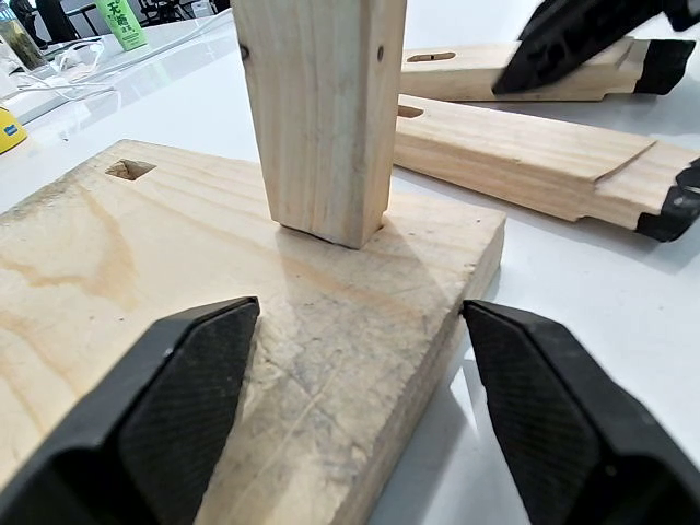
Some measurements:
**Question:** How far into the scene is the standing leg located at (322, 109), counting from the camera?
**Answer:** 10.0 cm.

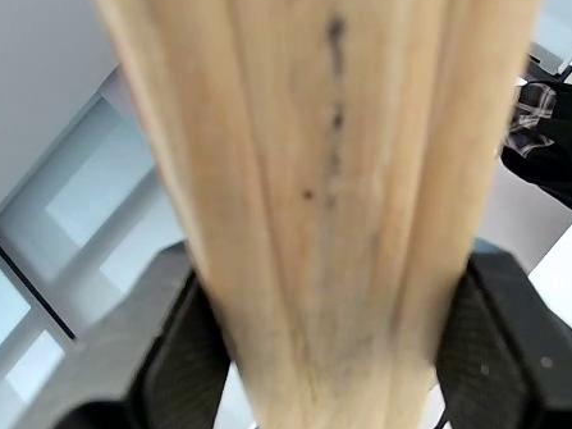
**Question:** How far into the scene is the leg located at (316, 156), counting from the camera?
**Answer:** 5.4 cm.

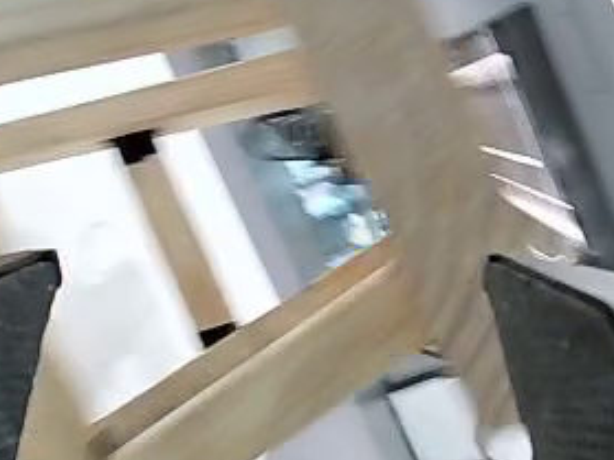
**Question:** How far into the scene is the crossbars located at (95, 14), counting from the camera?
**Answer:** 12.3 cm.

